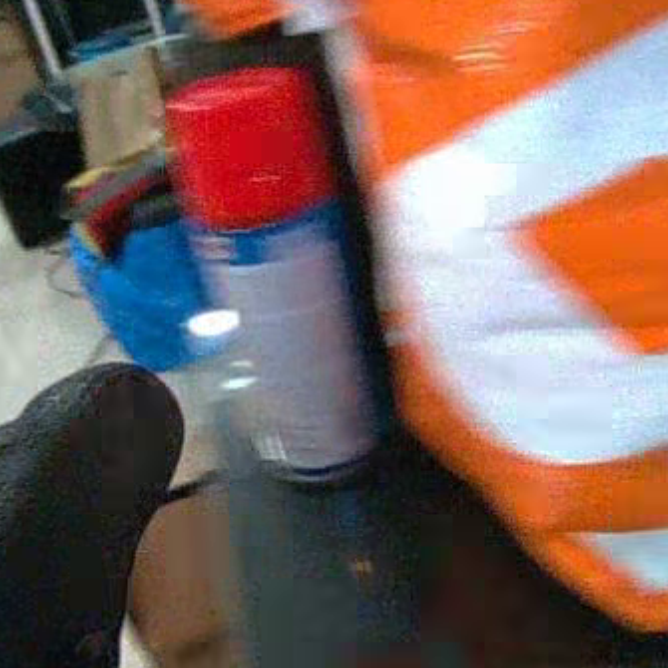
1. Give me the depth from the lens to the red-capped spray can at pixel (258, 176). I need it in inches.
13.0 inches
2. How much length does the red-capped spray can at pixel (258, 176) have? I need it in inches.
8.2 inches
